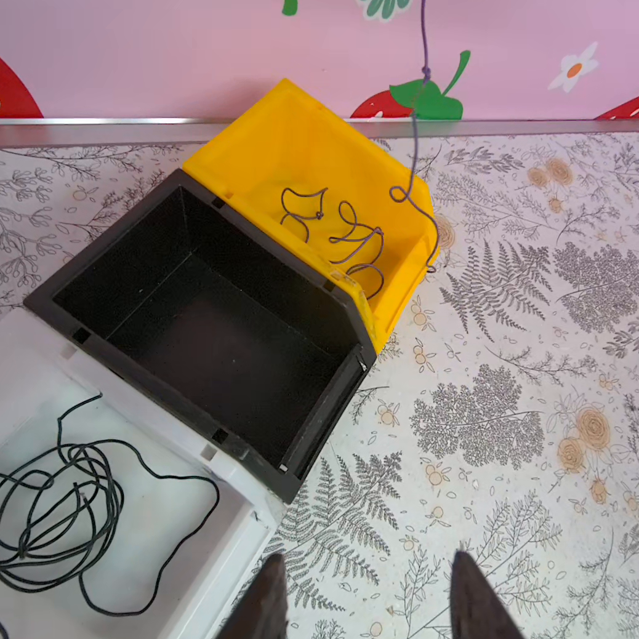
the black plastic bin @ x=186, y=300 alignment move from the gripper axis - 141 mm left / 33 mm down.
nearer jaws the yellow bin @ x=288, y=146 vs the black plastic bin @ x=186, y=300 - The black plastic bin.
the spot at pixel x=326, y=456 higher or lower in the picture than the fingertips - Higher.
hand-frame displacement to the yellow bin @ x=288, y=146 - 68 mm left / 66 mm up / 331 mm forward.
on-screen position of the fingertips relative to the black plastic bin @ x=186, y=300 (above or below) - Below.
